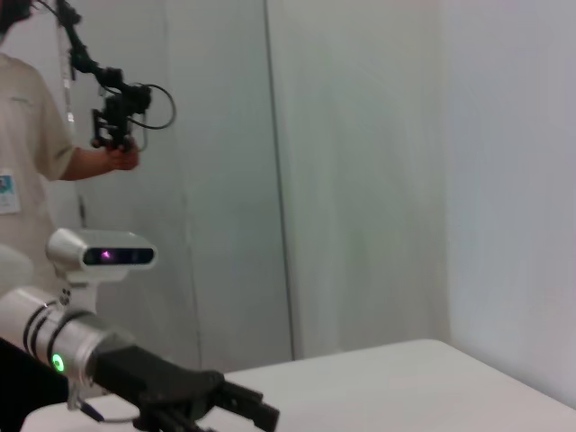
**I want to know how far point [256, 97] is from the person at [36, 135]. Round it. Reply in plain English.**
Close to 91 centimetres.

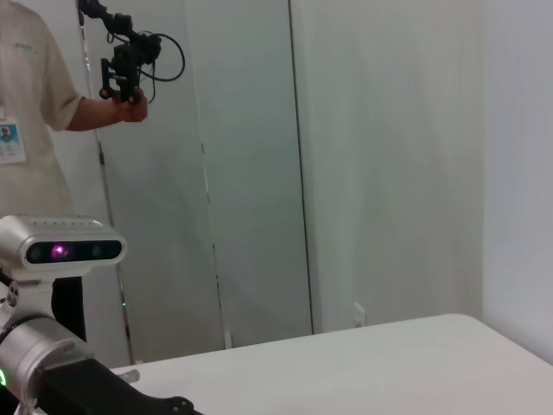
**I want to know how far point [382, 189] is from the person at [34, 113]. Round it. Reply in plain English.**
Close to 81 centimetres.

